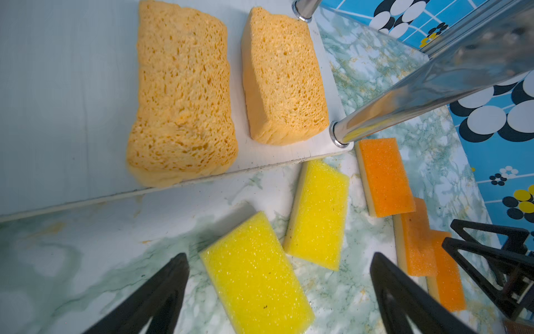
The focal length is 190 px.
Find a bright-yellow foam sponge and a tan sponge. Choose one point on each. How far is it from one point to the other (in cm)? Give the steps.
Bright-yellow foam sponge: at (253, 277), depth ≈ 17.5 cm
Tan sponge: at (182, 143), depth ≈ 10.9 cm
Difference in the image plane ≈ 11.8 cm
Depth difference = 17.5 - 10.9 = 6.6 cm
Straight-line distance = √(difference in the image plane² + depth difference²) = √(11.8² + 6.6²) = 13.5 cm
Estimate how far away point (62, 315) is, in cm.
13.2
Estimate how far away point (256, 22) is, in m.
0.157
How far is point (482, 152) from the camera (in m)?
0.557
